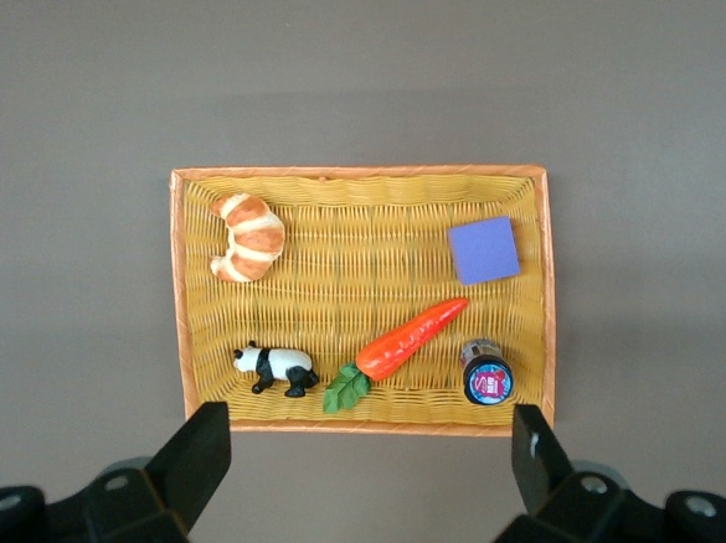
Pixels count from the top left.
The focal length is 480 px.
[request] Report the orange-yellow tray @ x=360, y=174's offset above or below the gripper's aim line in the gripper's frame. (in cm) Count down as positive.
[reply] -11.2
[request] How far to go forward till I'm level with the orange-yellow tray @ x=360, y=174? (in cm)
[reply] 34.3
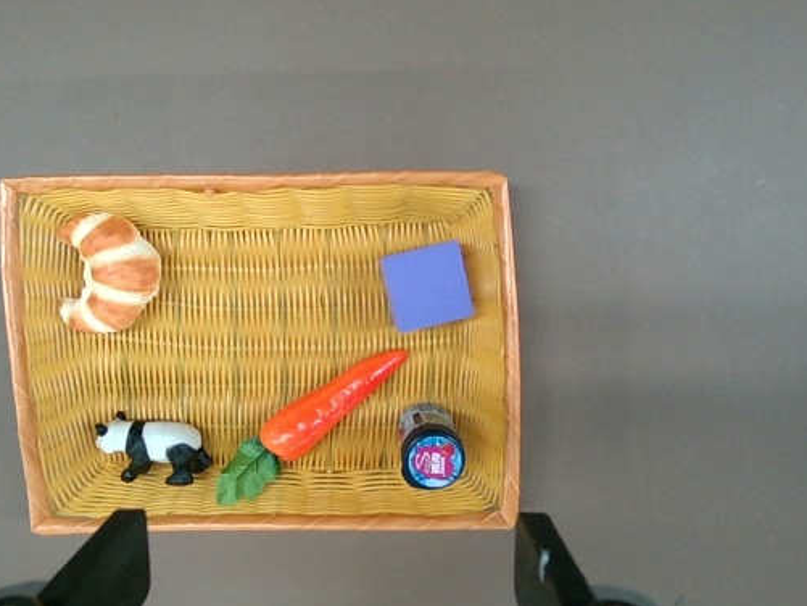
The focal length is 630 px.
[request] Report the orange-yellow tray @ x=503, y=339's offset above or below the gripper's aim line in the gripper's frame. (in cm) Use signs: + is down.
[reply] -1.3
[request] How far to go forward till I'm level with the orange-yellow tray? (in cm)
[reply] 32.9
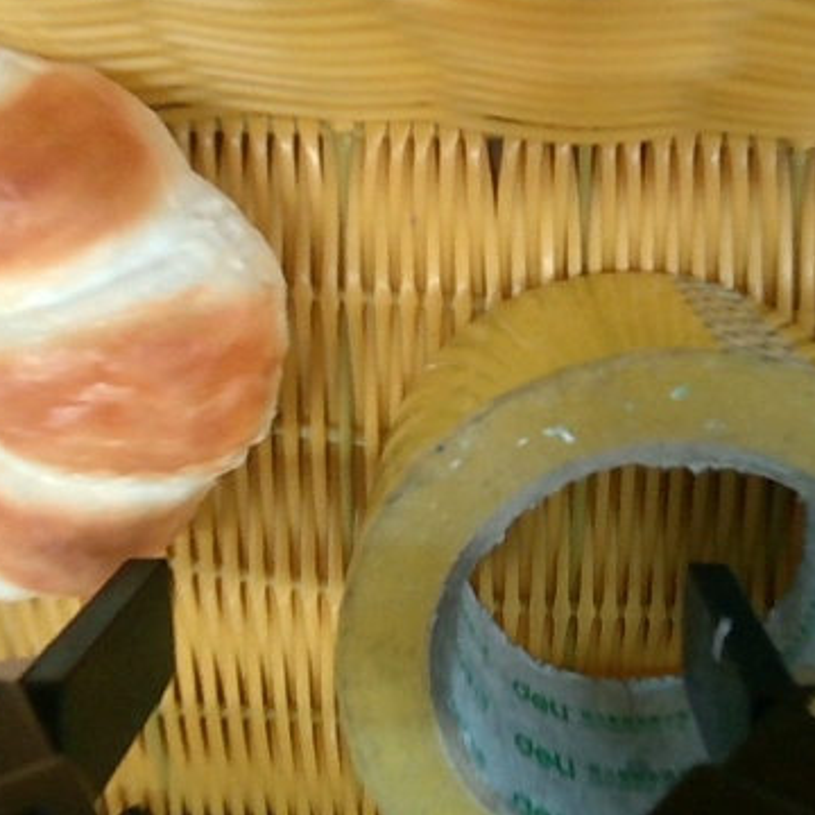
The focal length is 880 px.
[request] Report the tape @ x=429, y=524's offset above or below the gripper's aim line in the gripper's frame. (in cm) Positive means down.
[reply] -2.8
